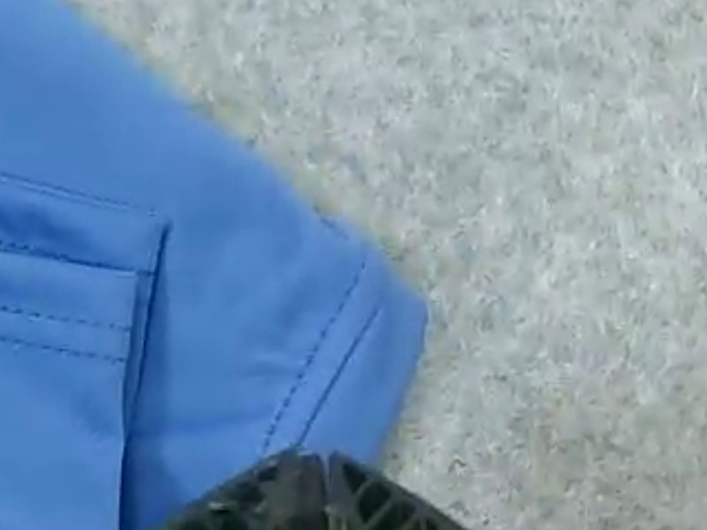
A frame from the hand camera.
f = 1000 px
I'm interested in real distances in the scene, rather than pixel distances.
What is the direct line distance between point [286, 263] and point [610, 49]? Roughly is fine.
95mm
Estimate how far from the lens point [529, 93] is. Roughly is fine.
240mm
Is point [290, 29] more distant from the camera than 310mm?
No
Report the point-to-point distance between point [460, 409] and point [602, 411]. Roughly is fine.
36mm
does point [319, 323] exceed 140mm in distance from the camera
Yes
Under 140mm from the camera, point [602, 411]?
No
